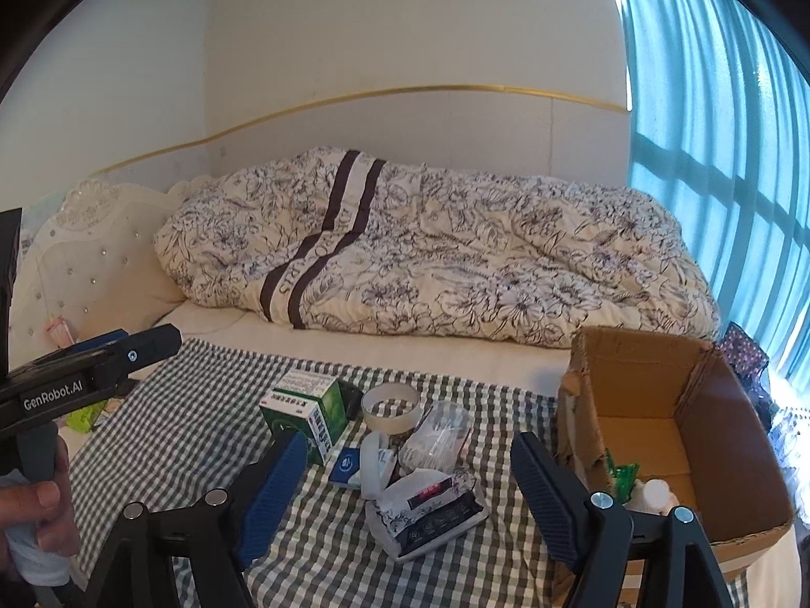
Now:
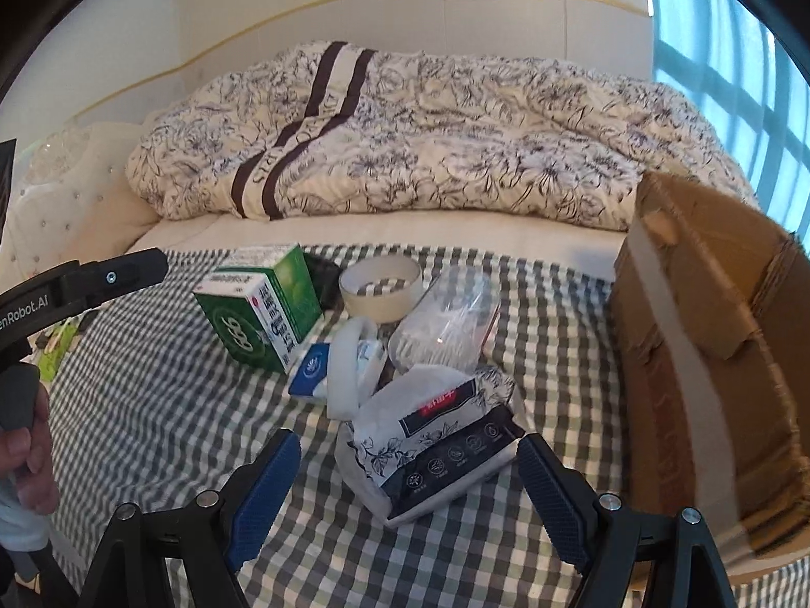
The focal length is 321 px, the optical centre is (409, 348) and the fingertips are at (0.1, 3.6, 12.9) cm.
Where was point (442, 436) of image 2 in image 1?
[431, 510]
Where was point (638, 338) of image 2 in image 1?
[562, 448]
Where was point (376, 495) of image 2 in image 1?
[392, 542]
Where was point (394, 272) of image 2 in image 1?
[399, 395]
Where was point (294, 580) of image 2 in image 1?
[336, 597]
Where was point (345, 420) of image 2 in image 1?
[371, 499]
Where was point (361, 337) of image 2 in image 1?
[379, 446]
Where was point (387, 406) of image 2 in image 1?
[399, 492]
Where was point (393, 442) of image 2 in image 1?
[403, 512]
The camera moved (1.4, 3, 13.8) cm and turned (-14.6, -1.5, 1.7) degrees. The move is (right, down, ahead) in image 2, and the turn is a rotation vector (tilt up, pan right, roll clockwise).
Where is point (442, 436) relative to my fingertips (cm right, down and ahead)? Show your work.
In image 1: (431, 510)
Lens distortion: too large to triangulate
Depth ≈ 19.4 cm
Right of the camera ≈ 2.1 cm
Down from the camera ≈ 5.5 cm
From the fingertips = (right, down, depth) − fingertips = (2.1, 5.5, 19.4) − (0.1, 3.6, 12.9) = (2.0, 1.9, 6.5) cm
Is that point where the fingertips would close? no
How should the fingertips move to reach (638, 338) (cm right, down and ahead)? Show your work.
In image 1: (562, 448)
Lens distortion: too large to triangulate
Depth ≈ 19.1 cm
Right of the camera ≈ 16.8 cm
Down from the camera ≈ -0.7 cm
From the fingertips = (right, down, depth) − fingertips = (16.8, -0.7, 19.1) − (0.1, 3.6, 12.9) = (16.7, -4.3, 6.2) cm
Is that point where the fingertips would close? no
